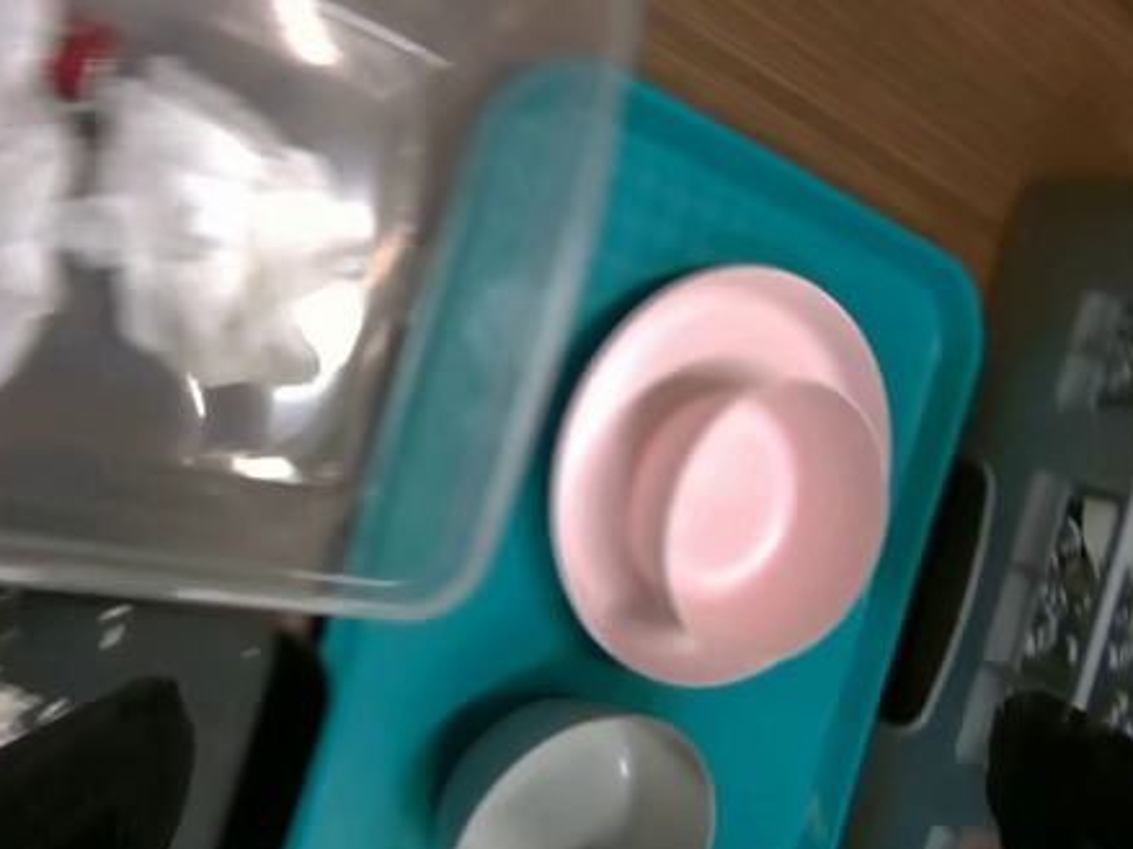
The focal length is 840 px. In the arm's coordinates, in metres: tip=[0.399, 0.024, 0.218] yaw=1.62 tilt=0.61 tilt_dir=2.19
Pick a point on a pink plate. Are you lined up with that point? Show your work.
Pink plate: pixel (741, 329)
Where the gripper would land, going straight down: (261, 439)
Offset right in the image ≈ 0.203 m
Offset up in the image ≈ 0.036 m
Image right, in the arm's axes = (cos(yaw), sin(yaw)) = (cos(1.62), sin(1.62)) = (-0.049, 0.999)
Image up, in the arm's axes = (-sin(yaw), cos(yaw)) = (-0.999, -0.049)
Move = offset right * image right + offset up * image up = 0.203 * (-0.049, 0.999) + 0.036 * (-0.999, -0.049) = (-0.046, 0.201) m
Goal = tip + move = (0.399, 0.024) + (-0.046, 0.201) = (0.353, 0.225) m
Distance to move = sqrt((-0.046)^2 + 0.201^2) = 0.206 m
Lined up (within 0.02 m)? 0.206 >= 0.02, so no
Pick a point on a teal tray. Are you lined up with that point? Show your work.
Teal tray: pixel (713, 205)
Where the gripper would land, going straight down: (261, 439)
Offset right in the image ≈ 0.191 m
Offset up in the image ≈ 0.090 m
Image right, in the arm's axes = (cos(yaw), sin(yaw)) = (cos(1.62), sin(1.62)) = (-0.049, 0.999)
Image up, in the arm's axes = (-sin(yaw), cos(yaw)) = (-0.999, -0.049)
Move = offset right * image right + offset up * image up = 0.191 * (-0.049, 0.999) + 0.090 * (-0.999, -0.049) = (-0.099, 0.186) m
Goal = tip + move = (0.399, 0.024) + (-0.099, 0.186) = (0.300, 0.210) m
Distance to move = sqrt((-0.099)^2 + 0.186^2) = 0.211 m
Lined up (within 0.02 m)? 0.211 >= 0.02, so no
